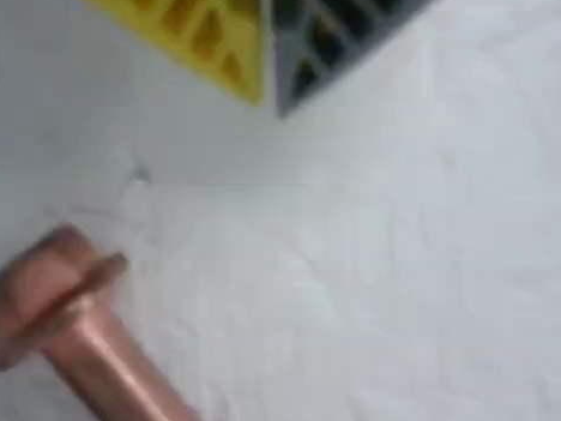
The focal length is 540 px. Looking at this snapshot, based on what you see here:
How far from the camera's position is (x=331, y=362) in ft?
0.489

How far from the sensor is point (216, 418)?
0.145 meters

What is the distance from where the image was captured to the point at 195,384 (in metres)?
0.147

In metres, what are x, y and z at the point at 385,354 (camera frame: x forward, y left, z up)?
(0.150, -0.028, -0.039)

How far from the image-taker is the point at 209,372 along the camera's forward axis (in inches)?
5.83

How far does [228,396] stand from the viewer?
0.481 feet

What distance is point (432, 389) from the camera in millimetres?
148

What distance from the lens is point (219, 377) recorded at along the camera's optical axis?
148 mm

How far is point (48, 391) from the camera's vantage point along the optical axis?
0.146 meters
